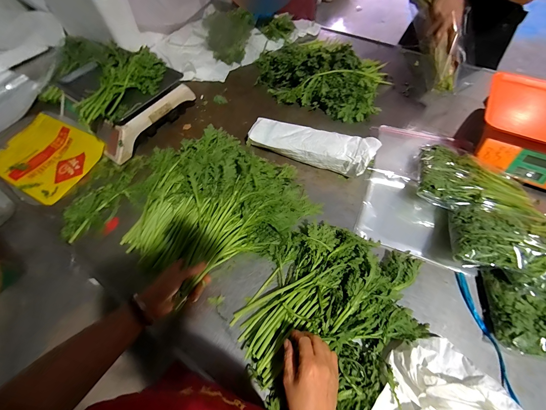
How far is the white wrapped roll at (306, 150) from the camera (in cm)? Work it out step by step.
Opposite edges: (247, 136), (374, 158)
Real size ≈ 34.1 cm
Size in the image = √((374 − 247)² + (158 − 136)²) = 129 px
Focal length ≈ 240 px
Distance = focal length × real size ÷ size in the image = 240 × 34.1 ÷ 129 = 63.4 cm
